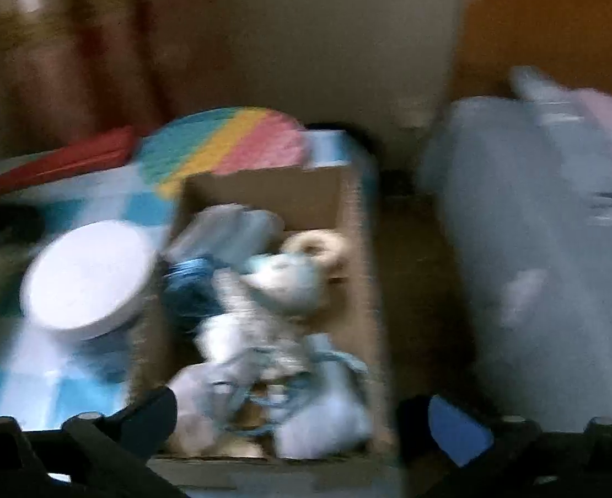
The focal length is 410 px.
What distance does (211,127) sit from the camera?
1.615 feet

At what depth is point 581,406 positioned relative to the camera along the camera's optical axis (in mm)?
417

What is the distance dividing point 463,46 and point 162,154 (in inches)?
30.13

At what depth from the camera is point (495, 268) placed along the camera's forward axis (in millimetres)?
711

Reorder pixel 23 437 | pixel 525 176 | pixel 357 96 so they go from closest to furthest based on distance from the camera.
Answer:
pixel 23 437, pixel 525 176, pixel 357 96

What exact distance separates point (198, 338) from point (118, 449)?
188 millimetres

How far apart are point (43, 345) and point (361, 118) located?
1.088 m

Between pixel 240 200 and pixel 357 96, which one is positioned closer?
pixel 240 200

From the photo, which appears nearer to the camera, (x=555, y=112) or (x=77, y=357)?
(x=77, y=357)

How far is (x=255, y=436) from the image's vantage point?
209 mm

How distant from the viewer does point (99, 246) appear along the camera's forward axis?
258 mm

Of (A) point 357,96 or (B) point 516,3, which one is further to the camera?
(A) point 357,96

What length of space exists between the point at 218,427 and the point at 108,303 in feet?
0.323

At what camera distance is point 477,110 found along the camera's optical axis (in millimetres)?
842

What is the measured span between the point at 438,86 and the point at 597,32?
0.510 metres

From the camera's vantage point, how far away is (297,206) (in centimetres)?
34.0

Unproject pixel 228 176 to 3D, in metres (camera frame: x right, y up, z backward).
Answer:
(-0.060, 0.057, -0.315)

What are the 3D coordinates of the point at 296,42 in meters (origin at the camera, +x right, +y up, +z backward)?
(-0.025, 0.565, -1.024)

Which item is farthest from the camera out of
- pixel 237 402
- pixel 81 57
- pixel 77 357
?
pixel 81 57

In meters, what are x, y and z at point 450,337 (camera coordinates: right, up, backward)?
(0.347, -0.206, -0.927)

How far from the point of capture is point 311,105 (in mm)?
1162

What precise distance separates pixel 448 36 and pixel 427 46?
68 mm

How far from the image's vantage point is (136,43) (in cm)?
59.6
